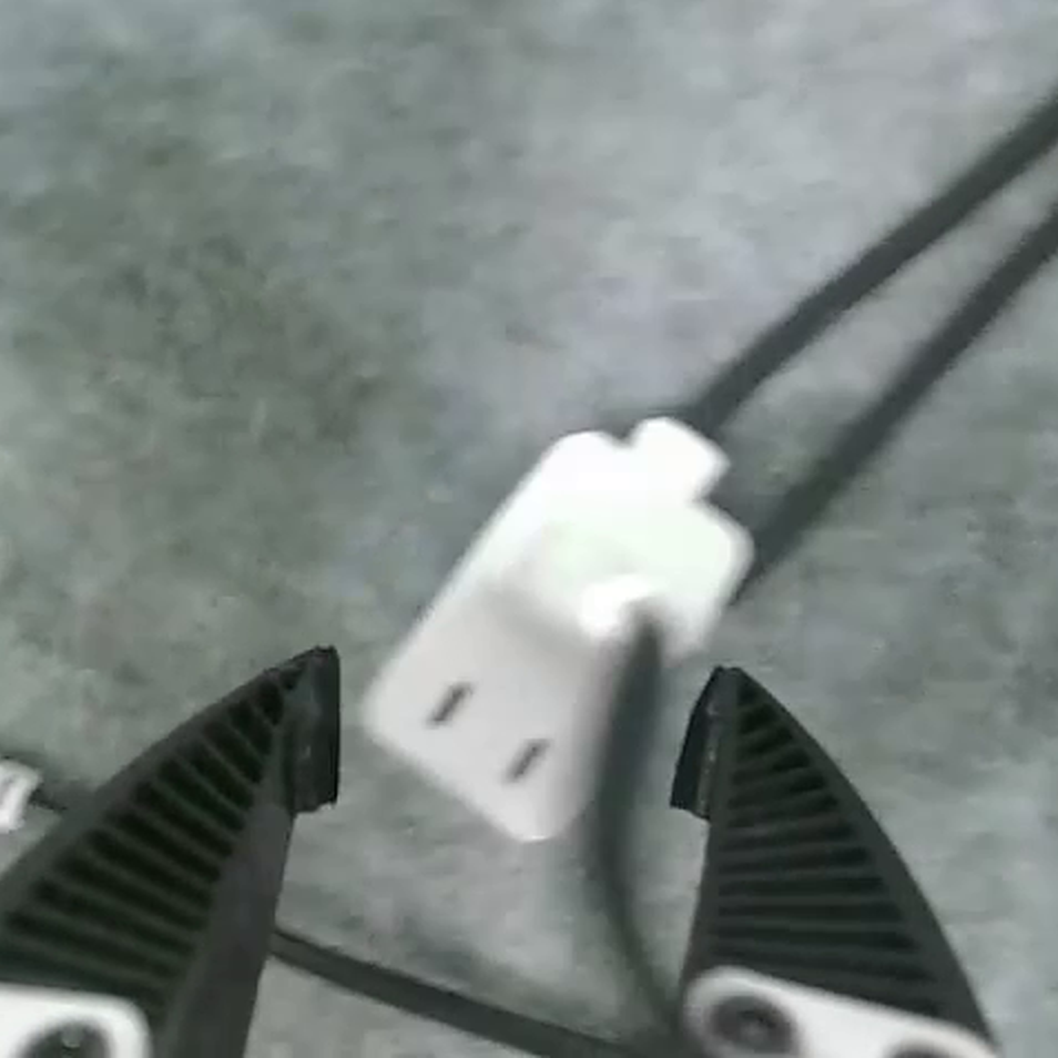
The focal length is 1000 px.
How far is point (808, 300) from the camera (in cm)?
13.9
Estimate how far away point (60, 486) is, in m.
0.154
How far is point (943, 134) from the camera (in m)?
0.136
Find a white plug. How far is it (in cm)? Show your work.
Position in the image: (491, 702)
Edges: (446, 788), (700, 438)
Apparent size = sqrt((700 - 446)^2 + (788 - 438)^2) = 432 px
Physical size: about 6.4 cm
Distance = focal length * physical size / apparent size = 1000 * 6.4 / 432 = 14.8 cm
